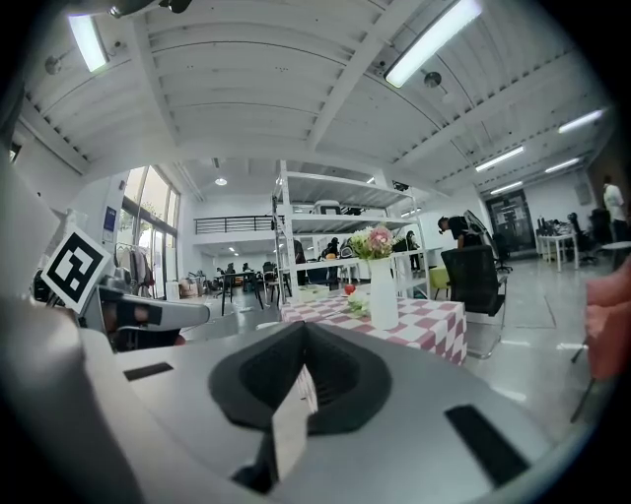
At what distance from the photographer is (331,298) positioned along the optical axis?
3.288 ft

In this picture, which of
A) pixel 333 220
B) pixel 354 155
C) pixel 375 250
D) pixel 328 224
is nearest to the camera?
pixel 375 250

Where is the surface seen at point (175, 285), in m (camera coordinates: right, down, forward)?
(-4.165, 1.087, 3.680)

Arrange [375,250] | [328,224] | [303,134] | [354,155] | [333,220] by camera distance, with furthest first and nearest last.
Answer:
[354,155] → [303,134] → [328,224] → [333,220] → [375,250]

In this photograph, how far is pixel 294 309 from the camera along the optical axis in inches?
33.06

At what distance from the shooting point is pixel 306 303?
3.148 feet

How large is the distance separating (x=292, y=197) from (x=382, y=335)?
1.67m

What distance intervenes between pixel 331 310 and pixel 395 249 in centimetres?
157.7

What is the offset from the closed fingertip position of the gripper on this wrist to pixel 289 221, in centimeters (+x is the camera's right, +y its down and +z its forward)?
(-14.7, -29.2, 108.5)

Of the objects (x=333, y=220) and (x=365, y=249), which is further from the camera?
(x=333, y=220)

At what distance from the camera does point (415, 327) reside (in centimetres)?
38.9

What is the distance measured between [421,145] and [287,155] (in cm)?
235.9

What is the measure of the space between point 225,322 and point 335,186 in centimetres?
257.2

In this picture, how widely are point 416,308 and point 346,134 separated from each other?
2.43 meters

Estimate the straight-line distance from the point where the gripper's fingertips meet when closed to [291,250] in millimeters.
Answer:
1069

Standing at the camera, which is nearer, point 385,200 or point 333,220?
point 333,220

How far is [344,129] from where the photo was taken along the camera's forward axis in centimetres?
178.7

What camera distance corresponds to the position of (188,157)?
4.844ft

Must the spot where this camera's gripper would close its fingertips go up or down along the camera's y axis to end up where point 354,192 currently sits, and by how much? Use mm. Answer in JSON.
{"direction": "up", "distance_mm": 785}

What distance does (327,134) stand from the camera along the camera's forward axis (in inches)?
73.94

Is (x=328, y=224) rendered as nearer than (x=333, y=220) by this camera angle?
No

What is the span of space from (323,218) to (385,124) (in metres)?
1.90

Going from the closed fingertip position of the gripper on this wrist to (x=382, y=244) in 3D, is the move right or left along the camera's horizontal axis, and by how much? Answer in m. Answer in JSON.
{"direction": "right", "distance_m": 0.229}

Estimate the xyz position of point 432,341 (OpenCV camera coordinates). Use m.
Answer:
(0.360, 0.262, 0.319)

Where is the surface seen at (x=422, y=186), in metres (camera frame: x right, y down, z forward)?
(2.844, -1.619, 3.007)

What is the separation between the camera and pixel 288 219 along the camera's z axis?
119.3 cm

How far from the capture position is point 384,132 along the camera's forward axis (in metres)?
1.80
